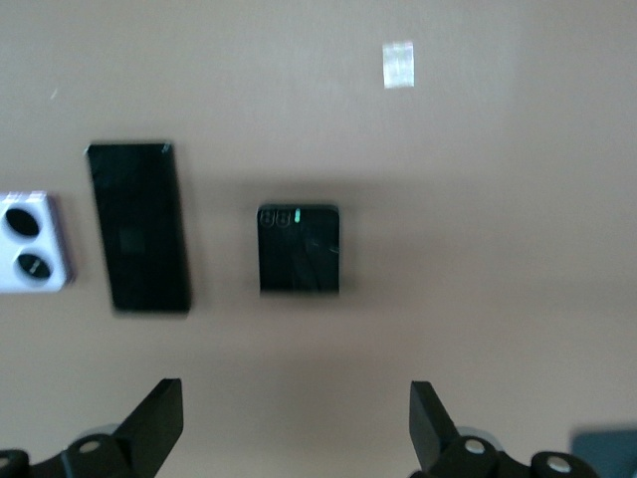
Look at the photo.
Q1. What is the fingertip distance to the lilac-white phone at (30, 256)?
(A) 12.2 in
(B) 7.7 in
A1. A

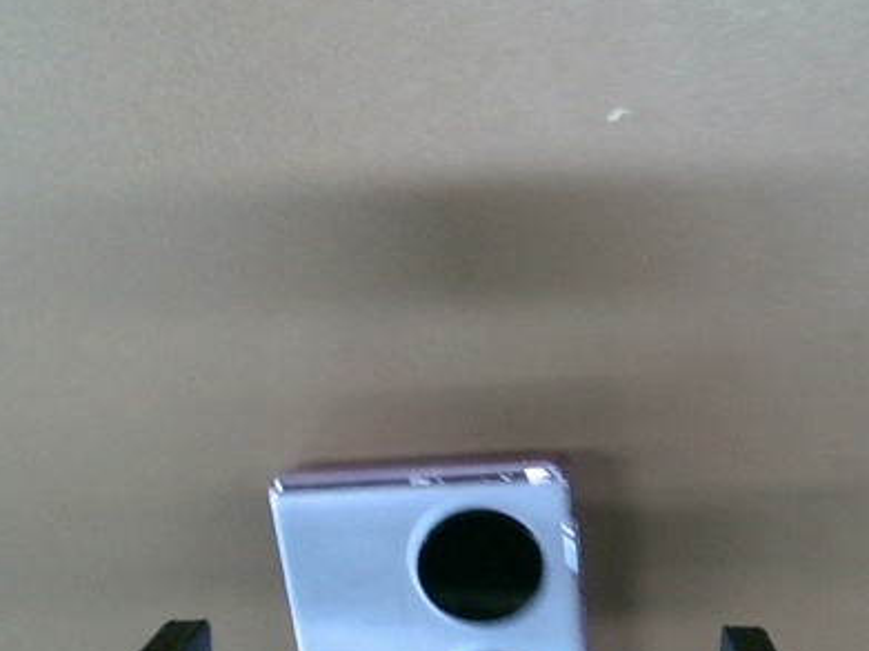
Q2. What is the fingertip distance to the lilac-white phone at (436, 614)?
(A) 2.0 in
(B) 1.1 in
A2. A

